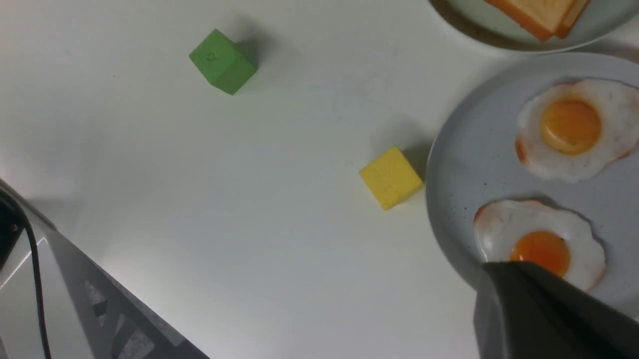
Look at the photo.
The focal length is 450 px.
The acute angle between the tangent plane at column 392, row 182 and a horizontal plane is 1°.
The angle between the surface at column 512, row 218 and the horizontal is 2°.
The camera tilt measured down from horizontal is 70°.
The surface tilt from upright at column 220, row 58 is 73°.
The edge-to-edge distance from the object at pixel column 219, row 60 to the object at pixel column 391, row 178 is 0.14 metres.
